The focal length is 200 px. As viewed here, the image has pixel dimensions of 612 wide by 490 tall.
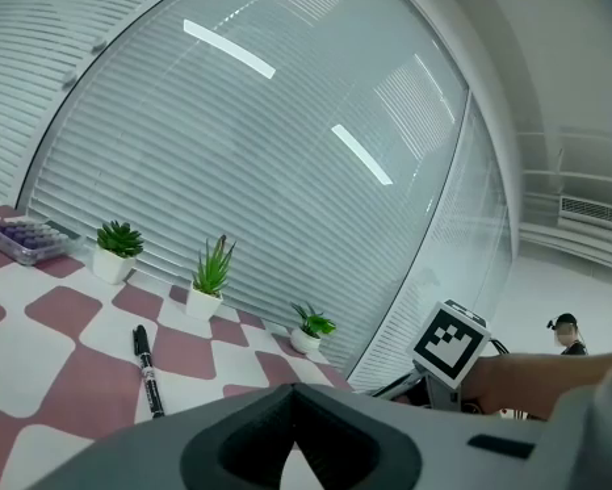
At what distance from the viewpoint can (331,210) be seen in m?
0.527

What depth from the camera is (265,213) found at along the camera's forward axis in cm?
44.8

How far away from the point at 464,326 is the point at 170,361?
0.976ft

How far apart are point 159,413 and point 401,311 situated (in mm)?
809

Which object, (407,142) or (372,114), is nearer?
(372,114)

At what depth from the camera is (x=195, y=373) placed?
0.504 ft

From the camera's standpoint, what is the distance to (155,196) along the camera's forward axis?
0.334 metres

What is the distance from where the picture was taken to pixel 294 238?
1.600 ft

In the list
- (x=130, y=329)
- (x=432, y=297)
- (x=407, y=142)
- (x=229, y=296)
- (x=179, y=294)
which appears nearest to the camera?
(x=130, y=329)

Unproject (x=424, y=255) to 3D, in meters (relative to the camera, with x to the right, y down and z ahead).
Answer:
(0.471, 0.029, 0.734)

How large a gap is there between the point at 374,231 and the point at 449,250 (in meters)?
0.528

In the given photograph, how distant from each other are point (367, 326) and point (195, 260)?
1.944 feet

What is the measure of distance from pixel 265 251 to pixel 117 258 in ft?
0.990

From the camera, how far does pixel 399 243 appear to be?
0.667m

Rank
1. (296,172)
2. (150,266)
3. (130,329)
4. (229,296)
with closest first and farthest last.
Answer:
(130,329)
(150,266)
(229,296)
(296,172)

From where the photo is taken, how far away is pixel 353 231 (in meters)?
0.569

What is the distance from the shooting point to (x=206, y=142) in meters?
0.369

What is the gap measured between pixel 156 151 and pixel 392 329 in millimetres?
905

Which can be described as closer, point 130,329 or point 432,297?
point 130,329

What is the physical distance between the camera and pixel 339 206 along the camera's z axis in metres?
0.536

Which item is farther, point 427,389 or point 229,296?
point 229,296

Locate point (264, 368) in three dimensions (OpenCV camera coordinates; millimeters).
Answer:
(-56, 169, 234)

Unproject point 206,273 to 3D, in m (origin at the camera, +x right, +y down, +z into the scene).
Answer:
(-0.151, 0.041, 0.277)
